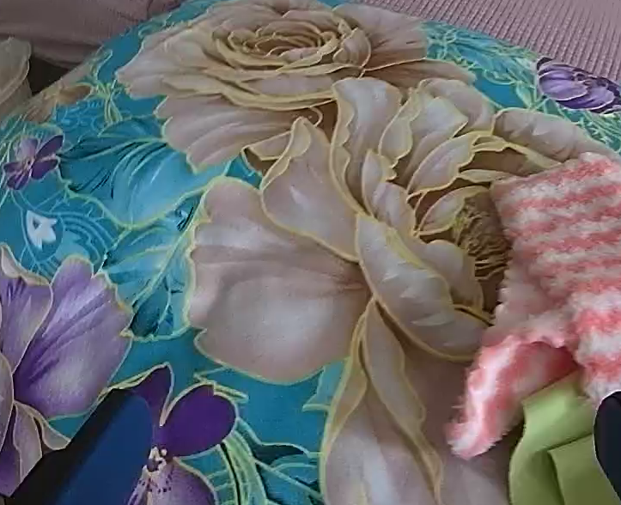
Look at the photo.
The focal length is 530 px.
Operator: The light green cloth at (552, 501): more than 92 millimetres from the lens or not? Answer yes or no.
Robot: Yes
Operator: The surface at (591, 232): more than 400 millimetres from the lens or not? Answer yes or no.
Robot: No
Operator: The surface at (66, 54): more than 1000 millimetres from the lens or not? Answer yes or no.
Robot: No
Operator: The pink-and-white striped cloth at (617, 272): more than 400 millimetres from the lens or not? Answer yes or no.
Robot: No
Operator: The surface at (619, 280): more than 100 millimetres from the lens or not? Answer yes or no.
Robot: Yes
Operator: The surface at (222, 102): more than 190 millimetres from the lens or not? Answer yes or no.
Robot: Yes
